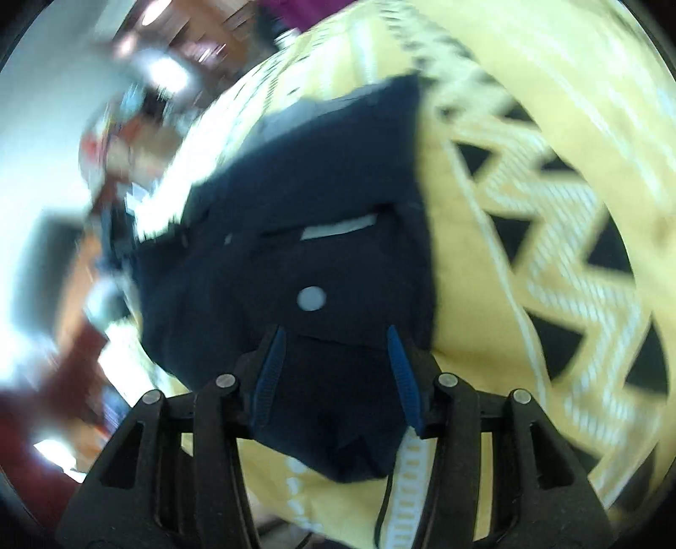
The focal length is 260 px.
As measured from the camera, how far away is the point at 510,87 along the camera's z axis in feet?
0.53

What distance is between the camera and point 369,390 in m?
0.15

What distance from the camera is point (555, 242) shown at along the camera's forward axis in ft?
0.36

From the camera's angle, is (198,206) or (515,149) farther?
(198,206)

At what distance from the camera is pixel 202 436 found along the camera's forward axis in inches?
2.17

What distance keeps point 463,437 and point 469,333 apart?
0.09 metres

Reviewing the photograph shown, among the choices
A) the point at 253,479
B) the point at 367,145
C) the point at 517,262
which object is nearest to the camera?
the point at 517,262

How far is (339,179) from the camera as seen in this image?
230mm

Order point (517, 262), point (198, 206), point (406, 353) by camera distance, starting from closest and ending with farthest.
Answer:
1. point (406, 353)
2. point (517, 262)
3. point (198, 206)

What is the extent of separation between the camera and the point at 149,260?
0.33 m

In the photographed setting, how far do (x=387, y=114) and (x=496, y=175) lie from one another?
0.471 ft

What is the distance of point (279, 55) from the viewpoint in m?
0.78

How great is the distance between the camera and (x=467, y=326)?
134 mm

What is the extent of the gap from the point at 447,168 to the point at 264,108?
512 mm

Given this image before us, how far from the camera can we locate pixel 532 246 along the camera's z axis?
0.399ft

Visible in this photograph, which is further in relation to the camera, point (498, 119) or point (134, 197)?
point (134, 197)

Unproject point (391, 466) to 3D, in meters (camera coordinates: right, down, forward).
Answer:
(0.032, 0.116, 0.119)

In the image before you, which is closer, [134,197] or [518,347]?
[518,347]

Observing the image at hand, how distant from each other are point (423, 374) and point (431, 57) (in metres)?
0.38

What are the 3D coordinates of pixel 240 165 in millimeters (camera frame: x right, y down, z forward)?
(-155, -169, 378)

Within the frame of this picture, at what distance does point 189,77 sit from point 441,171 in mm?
2820

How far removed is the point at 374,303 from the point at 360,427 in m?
0.08

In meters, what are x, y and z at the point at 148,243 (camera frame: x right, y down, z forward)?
(-0.301, -0.042, 0.337)
